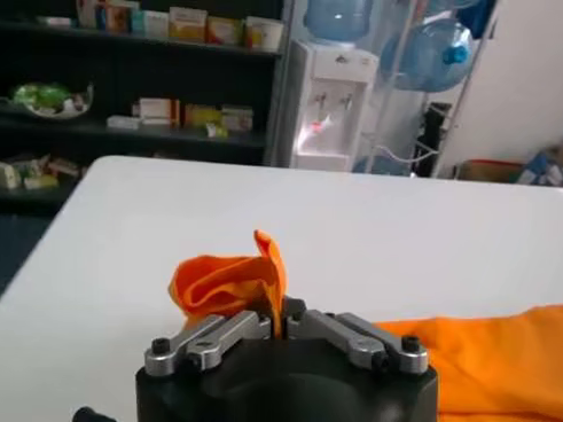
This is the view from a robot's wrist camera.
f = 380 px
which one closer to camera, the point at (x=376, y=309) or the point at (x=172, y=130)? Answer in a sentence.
Depth-wise, of the point at (x=376, y=309) and the point at (x=172, y=130), the nearer is the point at (x=376, y=309).
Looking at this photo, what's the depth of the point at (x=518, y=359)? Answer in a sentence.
Seen from the camera, the point at (x=518, y=359) lies at a depth of 34 cm.
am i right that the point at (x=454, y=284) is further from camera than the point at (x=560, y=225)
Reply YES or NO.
NO
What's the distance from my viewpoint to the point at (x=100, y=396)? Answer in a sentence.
From the lens, the point at (x=100, y=396) is about 27 cm away.
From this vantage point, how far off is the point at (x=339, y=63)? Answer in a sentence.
The image puts the point at (x=339, y=63) at a depth of 147 cm.
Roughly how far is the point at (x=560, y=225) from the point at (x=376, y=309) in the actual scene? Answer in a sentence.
The actual distance between the point at (x=560, y=225) and the point at (x=376, y=309) is close to 41 cm.
